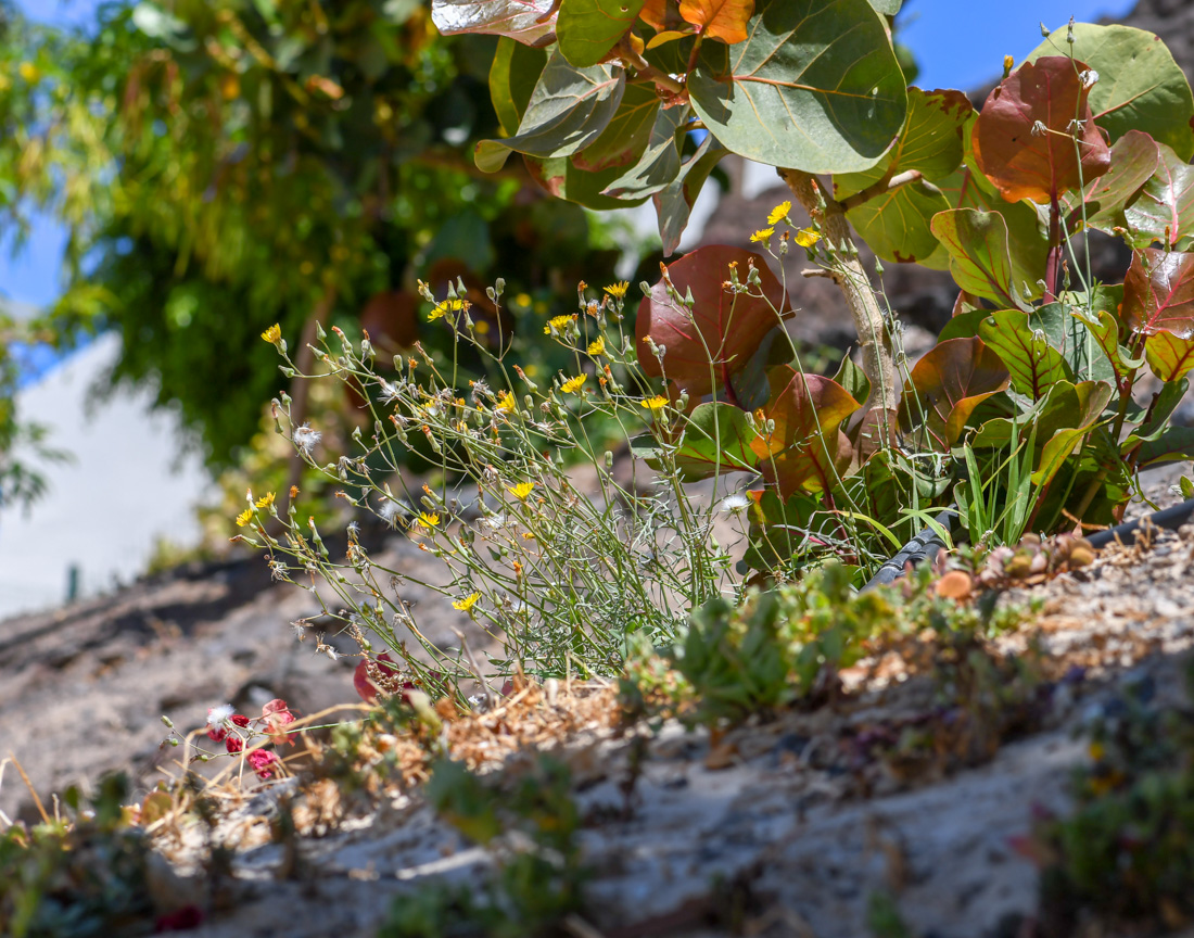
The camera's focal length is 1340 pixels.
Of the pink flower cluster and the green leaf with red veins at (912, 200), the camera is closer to the pink flower cluster.
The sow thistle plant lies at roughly 1.2 m from the camera.
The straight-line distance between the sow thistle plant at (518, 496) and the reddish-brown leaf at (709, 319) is 0.3 m.
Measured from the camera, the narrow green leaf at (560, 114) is 1.2 m away.
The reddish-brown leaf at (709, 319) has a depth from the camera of 1.3 m.
